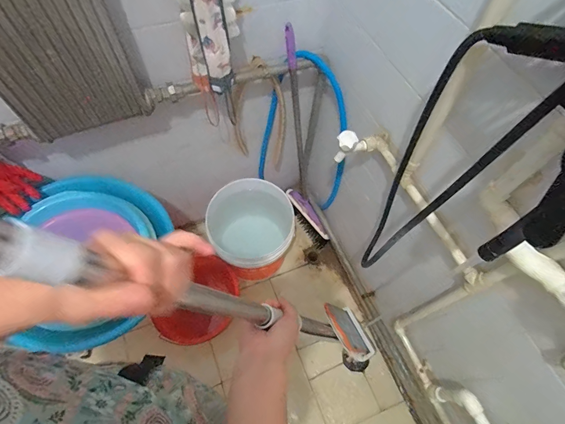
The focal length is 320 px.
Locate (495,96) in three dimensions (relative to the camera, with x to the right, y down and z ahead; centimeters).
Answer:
(32.1, -17.4, 48.7)

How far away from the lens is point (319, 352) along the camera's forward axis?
122.3 centimetres

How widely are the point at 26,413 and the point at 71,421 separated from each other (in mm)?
35

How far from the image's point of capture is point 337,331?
2.411 feet

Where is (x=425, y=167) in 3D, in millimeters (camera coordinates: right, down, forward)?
(295, -91, 669)

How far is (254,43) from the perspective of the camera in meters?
0.82

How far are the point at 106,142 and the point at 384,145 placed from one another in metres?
0.75

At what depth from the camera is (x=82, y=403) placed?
0.28 meters

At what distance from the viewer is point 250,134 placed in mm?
1123

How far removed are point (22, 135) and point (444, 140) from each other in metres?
0.86

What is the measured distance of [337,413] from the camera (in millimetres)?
1168

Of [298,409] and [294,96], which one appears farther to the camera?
[298,409]

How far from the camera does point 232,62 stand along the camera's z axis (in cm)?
83.3

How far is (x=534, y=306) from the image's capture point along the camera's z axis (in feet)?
1.83

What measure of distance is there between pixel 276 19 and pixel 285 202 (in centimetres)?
62.1

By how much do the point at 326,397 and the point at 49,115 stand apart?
1210 mm

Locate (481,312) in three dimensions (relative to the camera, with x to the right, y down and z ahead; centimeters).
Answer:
(42.2, 21.3, 68.7)

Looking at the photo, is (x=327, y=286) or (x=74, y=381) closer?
(x=74, y=381)

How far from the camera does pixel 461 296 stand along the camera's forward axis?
2.210 ft

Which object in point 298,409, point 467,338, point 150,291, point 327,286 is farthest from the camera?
point 327,286

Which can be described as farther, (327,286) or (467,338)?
(327,286)

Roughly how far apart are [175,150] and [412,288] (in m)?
0.82

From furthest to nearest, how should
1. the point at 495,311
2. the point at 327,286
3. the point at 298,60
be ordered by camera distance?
the point at 327,286 > the point at 298,60 > the point at 495,311
